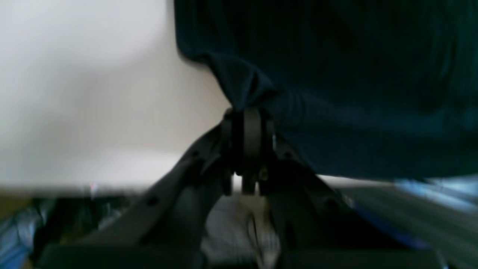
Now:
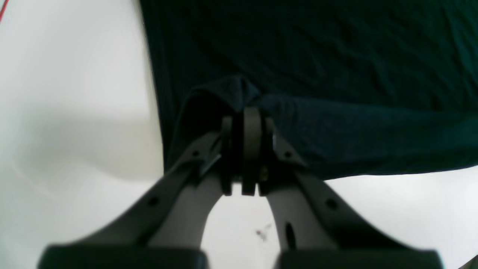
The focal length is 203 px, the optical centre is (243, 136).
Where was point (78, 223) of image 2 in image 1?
[65, 14]
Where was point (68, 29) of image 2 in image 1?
out of view
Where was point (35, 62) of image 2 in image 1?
out of view
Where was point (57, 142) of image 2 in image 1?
out of view
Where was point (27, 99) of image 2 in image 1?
out of view
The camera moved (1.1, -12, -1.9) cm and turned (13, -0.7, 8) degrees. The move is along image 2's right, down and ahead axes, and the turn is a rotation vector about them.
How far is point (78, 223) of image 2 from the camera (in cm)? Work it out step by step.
Match in image 1: (65, 14)
Lens distortion: small
Corrected for the turn = (65, 14) rotated by (-13, 0.7, -8) degrees = (74, 93)
Parallax in y = 93 − 223 = -130 px
Pixels from centre = 93 − 136 = -43 px
Depth = (focal length × move down − pixels from centre × move ahead) ÷ parallax = (203 × (-12) − (-43) × (-1.9)) ÷ (-130) = (-2436 − 81.7) ÷ (-130) = -2517.7 ÷ (-130) = 19.4 cm
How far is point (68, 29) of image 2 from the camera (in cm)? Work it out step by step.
Match in image 1: out of view, so can't triangulate
Estimated depth ≈ 21.8 cm
